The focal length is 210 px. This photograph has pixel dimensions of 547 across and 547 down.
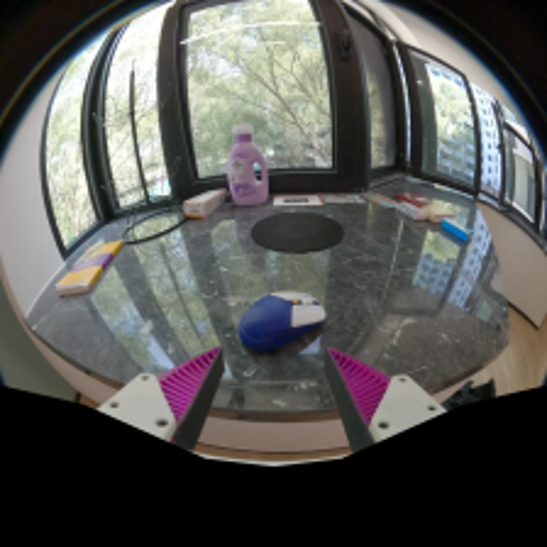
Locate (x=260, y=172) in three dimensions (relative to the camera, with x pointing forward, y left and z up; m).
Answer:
(0.654, 0.046, 0.334)

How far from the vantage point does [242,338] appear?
0.783ft

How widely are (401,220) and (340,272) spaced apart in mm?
338

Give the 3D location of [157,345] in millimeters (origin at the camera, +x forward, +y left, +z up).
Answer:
(246, 157, -98)

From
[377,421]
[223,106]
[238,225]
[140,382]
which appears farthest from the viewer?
[223,106]

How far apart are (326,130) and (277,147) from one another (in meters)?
0.197

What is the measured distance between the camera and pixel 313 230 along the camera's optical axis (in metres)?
0.487

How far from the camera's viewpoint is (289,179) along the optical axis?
718 millimetres

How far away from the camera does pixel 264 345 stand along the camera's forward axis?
0.228m

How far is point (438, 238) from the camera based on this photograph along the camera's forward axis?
0.436 meters

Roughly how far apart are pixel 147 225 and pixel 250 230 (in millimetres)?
420

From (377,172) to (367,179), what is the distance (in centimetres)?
28.4

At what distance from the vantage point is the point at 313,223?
51.9 cm

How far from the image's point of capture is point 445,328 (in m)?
0.222

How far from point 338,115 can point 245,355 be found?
2.440 ft

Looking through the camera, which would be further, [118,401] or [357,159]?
[357,159]

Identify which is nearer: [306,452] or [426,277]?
[426,277]

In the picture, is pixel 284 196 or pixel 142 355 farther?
pixel 284 196

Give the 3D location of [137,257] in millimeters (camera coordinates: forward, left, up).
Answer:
(458, 341, 38)

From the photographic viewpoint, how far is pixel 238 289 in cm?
33.4

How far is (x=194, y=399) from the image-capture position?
0.281 ft

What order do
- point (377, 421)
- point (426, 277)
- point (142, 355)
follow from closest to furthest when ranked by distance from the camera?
1. point (377, 421)
2. point (142, 355)
3. point (426, 277)

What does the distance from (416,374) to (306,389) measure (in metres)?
0.130
